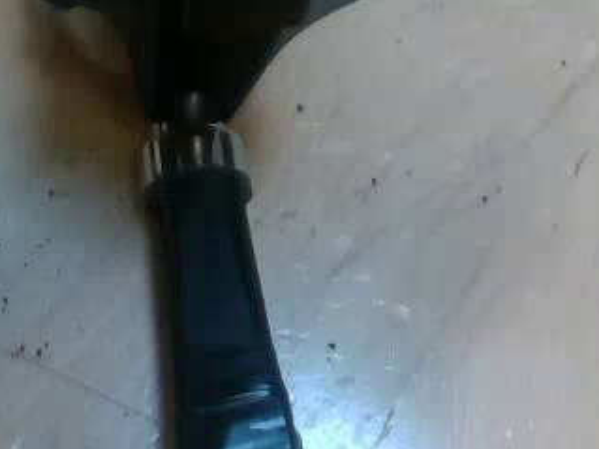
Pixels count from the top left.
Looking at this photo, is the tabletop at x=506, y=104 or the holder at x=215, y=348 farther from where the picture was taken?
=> It's the tabletop.
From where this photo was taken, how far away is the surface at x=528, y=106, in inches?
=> I'd say 11.8 in.
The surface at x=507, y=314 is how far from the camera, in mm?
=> Roughly 283 mm from the viewpoint.
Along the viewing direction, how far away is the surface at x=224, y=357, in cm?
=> It's 24.8 cm away.
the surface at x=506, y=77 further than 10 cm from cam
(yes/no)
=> yes
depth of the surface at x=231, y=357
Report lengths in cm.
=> The camera is 24.9 cm from the surface at x=231, y=357.
